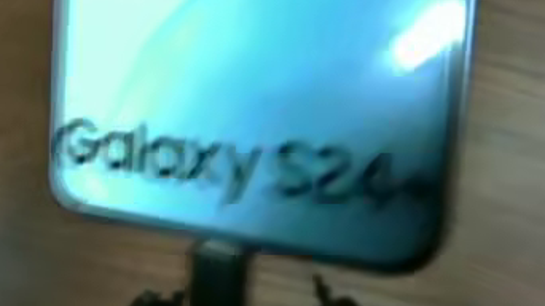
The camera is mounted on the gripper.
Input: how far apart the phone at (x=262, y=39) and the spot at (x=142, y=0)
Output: 2.4 cm
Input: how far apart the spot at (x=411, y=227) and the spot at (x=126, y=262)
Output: 30.2 cm
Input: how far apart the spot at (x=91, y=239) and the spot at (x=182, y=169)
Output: 29.8 cm
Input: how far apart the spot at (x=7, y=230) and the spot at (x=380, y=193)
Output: 38.3 cm
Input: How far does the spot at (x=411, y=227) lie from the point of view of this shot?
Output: 7.7 cm
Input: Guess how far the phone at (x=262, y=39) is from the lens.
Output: 8.2 cm
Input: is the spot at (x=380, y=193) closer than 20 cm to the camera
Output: yes
